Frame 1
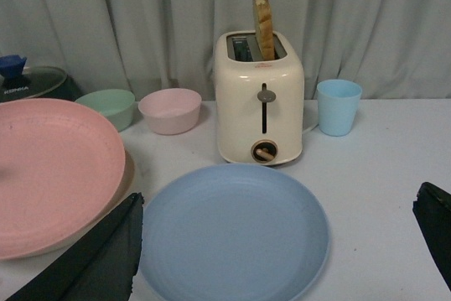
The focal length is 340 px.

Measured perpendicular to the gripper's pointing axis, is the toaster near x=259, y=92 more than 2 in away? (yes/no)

yes

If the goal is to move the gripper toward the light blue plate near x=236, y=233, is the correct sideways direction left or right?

left

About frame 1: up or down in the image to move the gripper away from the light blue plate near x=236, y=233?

up

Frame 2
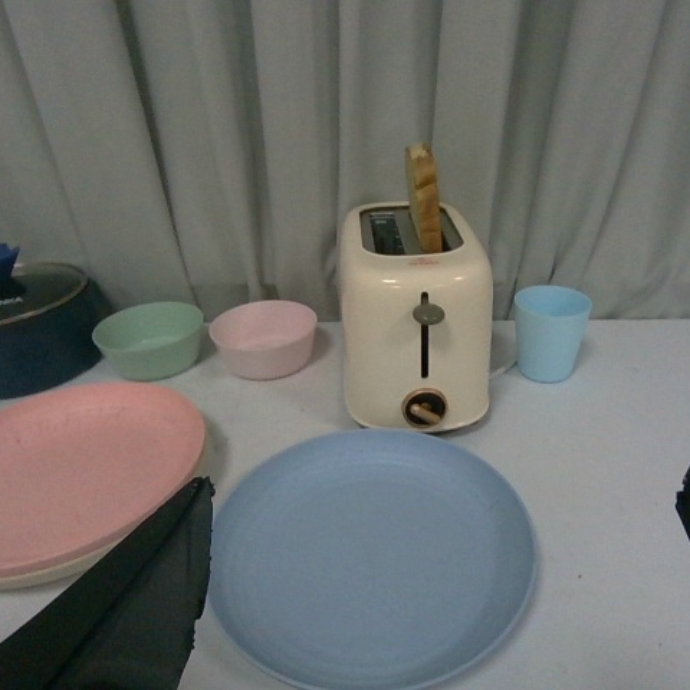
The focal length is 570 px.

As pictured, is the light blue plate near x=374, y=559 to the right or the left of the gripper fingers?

left

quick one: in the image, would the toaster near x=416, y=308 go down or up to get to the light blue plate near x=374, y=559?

down

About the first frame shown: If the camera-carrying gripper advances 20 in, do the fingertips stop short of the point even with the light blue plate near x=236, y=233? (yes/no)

no

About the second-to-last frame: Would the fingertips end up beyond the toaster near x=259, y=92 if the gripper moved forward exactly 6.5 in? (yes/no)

no

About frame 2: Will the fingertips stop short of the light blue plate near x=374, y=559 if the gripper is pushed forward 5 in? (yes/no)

yes

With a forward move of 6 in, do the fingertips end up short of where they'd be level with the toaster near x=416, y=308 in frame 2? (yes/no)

yes

